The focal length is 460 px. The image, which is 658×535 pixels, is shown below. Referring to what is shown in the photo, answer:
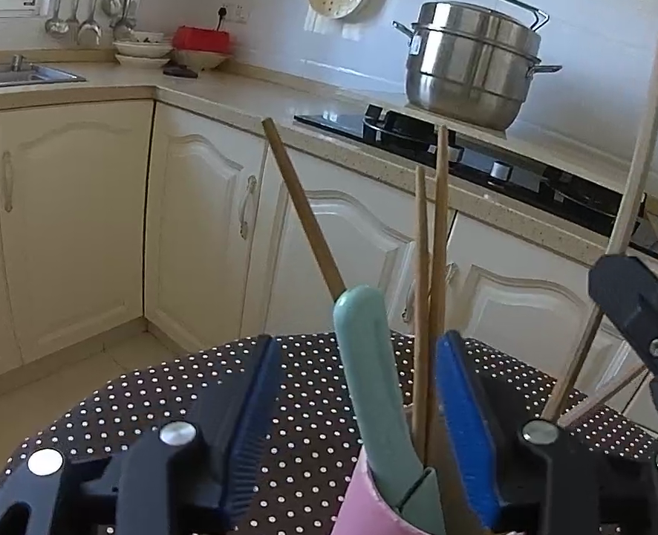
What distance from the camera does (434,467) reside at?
0.615 feet

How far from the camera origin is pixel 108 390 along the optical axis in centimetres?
29.8

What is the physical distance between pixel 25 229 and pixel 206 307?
0.502m

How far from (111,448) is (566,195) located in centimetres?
85.6

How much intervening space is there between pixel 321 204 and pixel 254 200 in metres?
0.171

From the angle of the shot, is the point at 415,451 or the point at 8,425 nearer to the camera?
the point at 415,451

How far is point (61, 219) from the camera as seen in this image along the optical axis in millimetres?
969

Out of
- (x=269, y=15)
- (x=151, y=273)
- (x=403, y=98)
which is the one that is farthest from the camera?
(x=269, y=15)

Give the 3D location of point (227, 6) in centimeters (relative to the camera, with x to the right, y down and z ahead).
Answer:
(-41.6, -101.8, 156.1)

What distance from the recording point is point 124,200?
3.643 ft

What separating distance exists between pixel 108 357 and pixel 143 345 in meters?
0.123

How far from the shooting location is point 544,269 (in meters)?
0.646

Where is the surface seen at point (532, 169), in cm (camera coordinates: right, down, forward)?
(43.9, -20.7, 90.5)

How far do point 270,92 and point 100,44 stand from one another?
2.224 ft

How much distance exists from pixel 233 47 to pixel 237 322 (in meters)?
1.118

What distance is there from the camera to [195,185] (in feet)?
3.418

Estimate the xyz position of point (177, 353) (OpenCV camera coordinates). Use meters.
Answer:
(-0.456, 0.263, 1.314)

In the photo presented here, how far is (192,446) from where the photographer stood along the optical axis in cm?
7.6

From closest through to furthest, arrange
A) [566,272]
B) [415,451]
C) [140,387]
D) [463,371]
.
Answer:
[463,371] → [415,451] → [140,387] → [566,272]

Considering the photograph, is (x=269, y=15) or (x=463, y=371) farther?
(x=269, y=15)

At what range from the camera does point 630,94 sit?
912 millimetres

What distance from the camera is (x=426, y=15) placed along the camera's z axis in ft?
2.723

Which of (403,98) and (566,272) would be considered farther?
(403,98)
